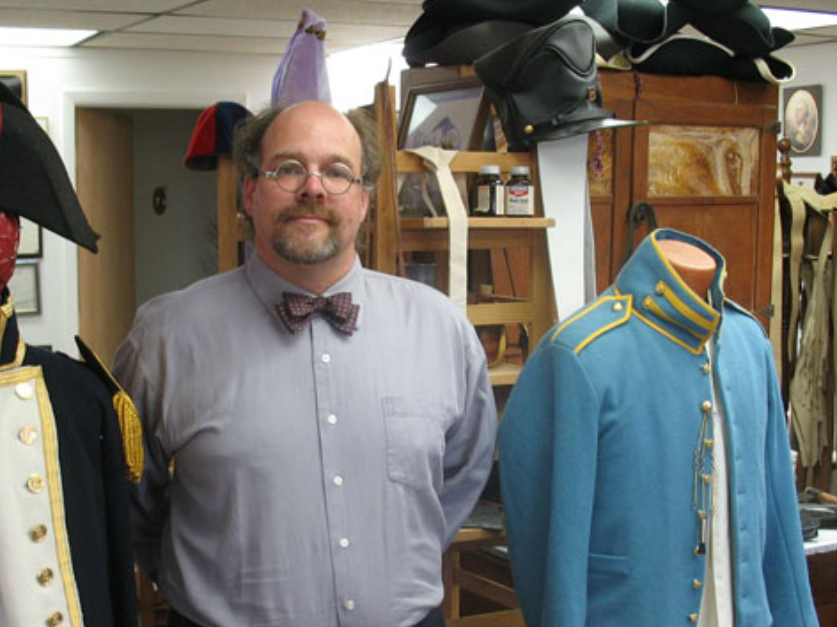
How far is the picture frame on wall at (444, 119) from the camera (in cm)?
289.1
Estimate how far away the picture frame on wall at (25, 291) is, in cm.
643.8
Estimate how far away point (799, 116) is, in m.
6.512
